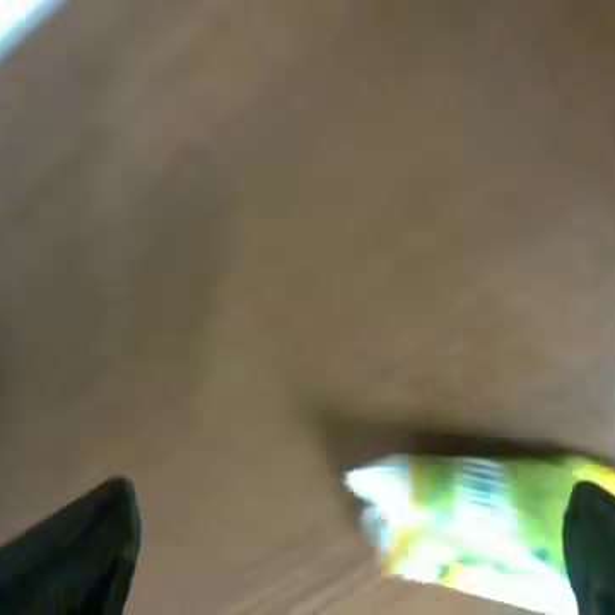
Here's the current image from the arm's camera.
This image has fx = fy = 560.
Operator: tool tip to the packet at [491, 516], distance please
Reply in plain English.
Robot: The Euclidean distance from the gripper fingertips to the packet at [491, 516] is 194 mm.
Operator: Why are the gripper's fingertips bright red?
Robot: They aren't red; the gripper's fingertips are black or very dark.
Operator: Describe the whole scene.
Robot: A blurry brown surface fills most of the view. A shiny green, white and yellow packet lies near the bottom right, partly overexposed, with dark gripper fingers poking in at the lower left and right edges. A bright pale patch shows in the top left corner.
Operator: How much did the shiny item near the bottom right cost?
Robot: Can't tell from the photo.
